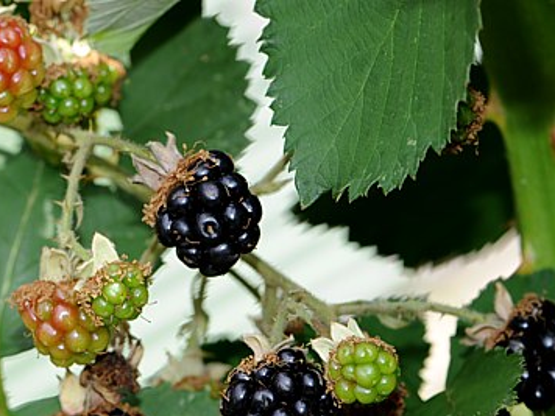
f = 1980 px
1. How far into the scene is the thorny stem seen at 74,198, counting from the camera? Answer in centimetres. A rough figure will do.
31 cm
